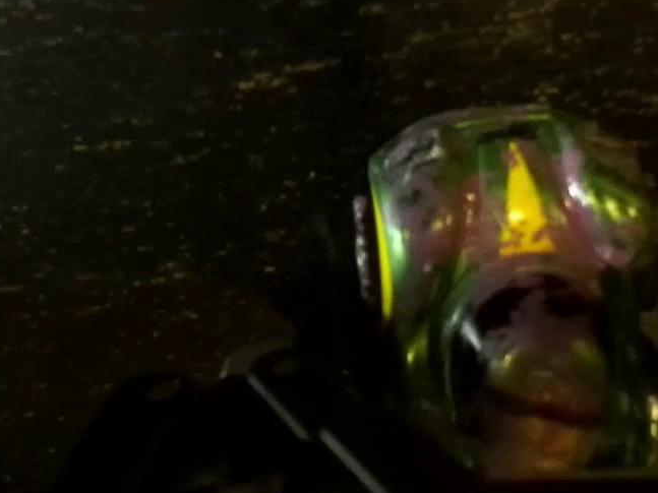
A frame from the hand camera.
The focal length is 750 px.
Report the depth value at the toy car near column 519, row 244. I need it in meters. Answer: 0.130 meters
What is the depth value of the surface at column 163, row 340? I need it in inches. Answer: 6.7 inches
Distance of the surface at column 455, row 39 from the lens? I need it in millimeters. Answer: 150 millimeters
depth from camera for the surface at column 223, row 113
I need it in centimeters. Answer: 15.4 centimeters
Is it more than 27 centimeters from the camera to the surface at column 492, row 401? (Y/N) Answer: N
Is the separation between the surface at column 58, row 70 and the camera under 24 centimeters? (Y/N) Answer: Y
